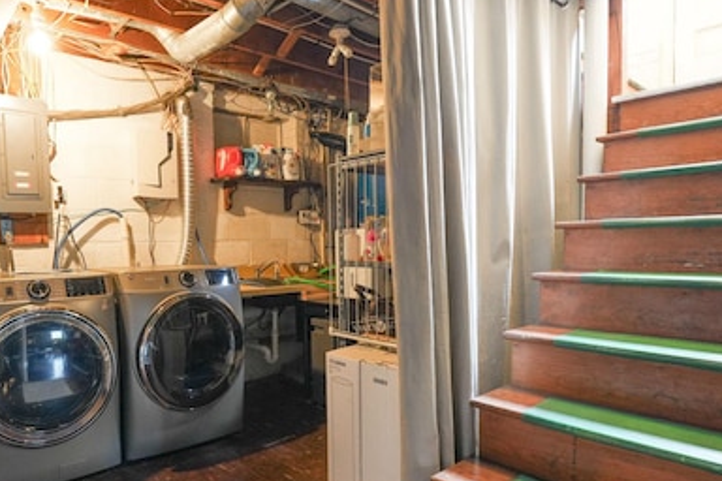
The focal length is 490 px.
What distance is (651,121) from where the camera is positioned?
97.3 inches

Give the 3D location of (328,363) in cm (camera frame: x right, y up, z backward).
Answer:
(-15, -53, -207)

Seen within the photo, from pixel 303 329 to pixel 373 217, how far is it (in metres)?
1.93

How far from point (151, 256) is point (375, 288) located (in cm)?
195

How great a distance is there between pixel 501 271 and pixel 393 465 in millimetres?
864

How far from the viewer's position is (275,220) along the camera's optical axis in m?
4.25

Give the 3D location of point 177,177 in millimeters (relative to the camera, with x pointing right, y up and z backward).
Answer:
(-1346, 453, -3431)

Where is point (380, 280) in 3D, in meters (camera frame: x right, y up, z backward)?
(0.07, -0.19, -2.24)

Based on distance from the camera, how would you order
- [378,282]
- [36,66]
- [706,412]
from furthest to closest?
1. [36,66]
2. [378,282]
3. [706,412]

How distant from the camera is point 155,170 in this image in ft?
10.9

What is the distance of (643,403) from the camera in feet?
5.32

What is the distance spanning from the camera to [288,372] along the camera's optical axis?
4.20 metres

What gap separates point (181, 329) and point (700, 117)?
2.57 m

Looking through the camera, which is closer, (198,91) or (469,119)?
(469,119)

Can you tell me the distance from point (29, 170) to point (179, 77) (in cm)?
133

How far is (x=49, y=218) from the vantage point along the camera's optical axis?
2.84 meters

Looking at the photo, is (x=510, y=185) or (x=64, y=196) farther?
(x=64, y=196)

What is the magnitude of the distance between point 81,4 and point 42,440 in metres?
2.28

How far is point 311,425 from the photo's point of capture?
3.08 metres

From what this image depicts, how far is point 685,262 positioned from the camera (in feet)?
6.13

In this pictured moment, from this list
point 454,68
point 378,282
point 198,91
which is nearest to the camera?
point 454,68

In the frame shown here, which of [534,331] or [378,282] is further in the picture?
[378,282]

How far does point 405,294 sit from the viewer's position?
1.69m
